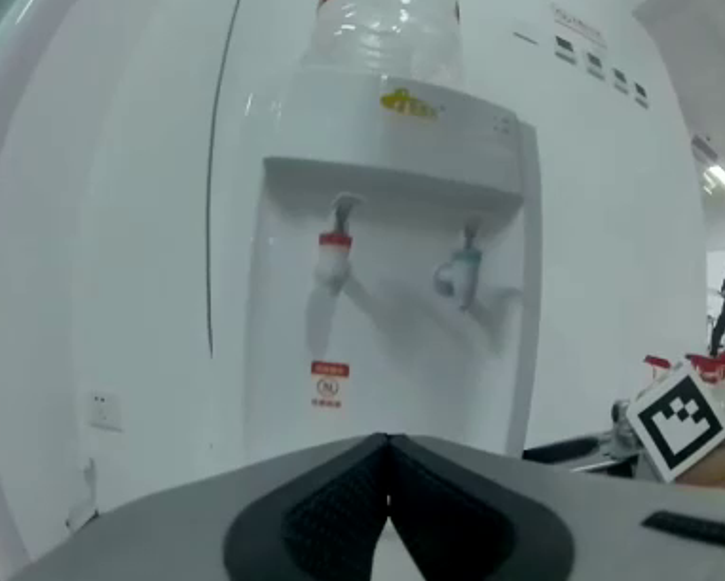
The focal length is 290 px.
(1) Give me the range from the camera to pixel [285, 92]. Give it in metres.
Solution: It's roughly 0.231 meters from the lens.
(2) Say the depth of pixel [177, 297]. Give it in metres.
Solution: The depth is 0.466 meters.
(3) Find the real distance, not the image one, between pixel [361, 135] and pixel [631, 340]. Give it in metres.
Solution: Roughly 0.914 meters in a straight line.
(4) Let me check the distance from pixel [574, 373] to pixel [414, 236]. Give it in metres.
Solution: Somewhere around 0.634 meters.
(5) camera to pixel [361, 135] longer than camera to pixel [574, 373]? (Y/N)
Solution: N
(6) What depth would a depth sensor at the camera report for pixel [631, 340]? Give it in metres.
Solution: Depth: 0.630 meters.
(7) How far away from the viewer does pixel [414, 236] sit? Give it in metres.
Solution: Close to 0.263 meters.
